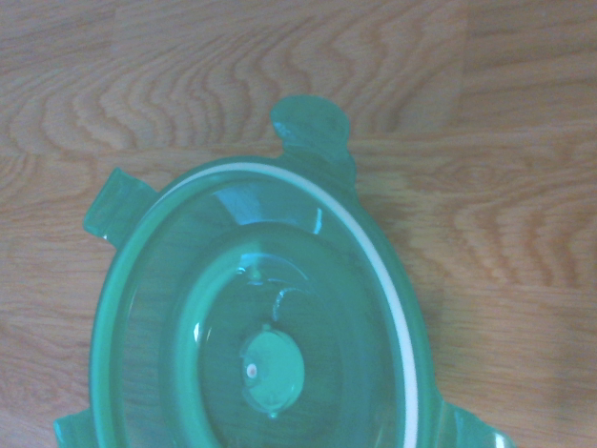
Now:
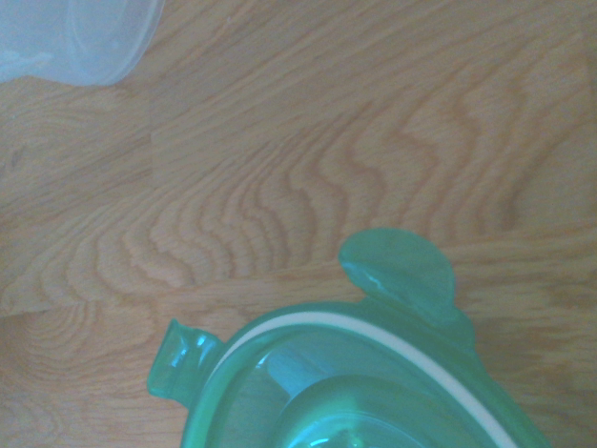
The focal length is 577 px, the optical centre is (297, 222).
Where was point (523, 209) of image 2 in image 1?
[403, 117]
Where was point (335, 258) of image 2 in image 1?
[260, 139]
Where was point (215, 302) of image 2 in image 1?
[151, 165]
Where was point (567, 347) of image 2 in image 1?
[411, 218]
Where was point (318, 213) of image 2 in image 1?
[253, 102]
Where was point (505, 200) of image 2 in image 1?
[393, 110]
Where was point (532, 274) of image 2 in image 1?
[399, 165]
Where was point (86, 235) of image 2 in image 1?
[35, 94]
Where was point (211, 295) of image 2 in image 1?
[149, 159]
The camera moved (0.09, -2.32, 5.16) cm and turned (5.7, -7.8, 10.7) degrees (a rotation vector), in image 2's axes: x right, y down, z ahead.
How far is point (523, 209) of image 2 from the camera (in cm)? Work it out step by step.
Same point in image 1: (403, 117)
Lens distortion: small
Corrected for the turn = (403, 117) rotated by (-5.7, 7.8, -10.7) degrees = (467, 147)
Disparity in y = 147 − 209 = -62 px
Pixels from centre = 147 − 222 = -75 px
Depth = (focal length × move down − pixels from centre × move ahead) / disparity = (577 × (-2.32) − (-75) × 5.16) / (-62) = (-1338.64 − (-387)) / (-62) = -951.64 / (-62) = 15.3 cm
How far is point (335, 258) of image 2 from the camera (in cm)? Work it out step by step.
Same point in image 1: (260, 139)
Lens distortion: small
Corrected for the turn = (260, 139) rotated by (-5.7, 7.8, -10.7) degrees = (329, 198)
Disparity in y = 198 − 258 = -60 px
Pixels from centre = 198 − 222 = -24 px
Depth = (focal length × move down − pixels from centre × move ahead) / disparity = (577 × (-2.32) − (-24) × 5.16) / (-60) = (-1338.64 − (-123.84)) / (-60) = -1214.8 / (-60) = 20.2 cm
